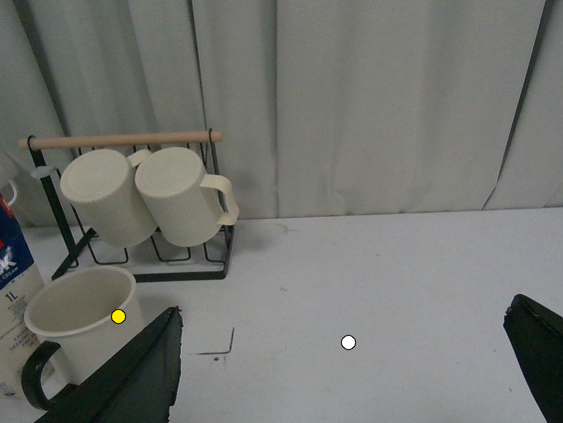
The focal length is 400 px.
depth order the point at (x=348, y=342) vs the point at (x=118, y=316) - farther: the point at (x=348, y=342)
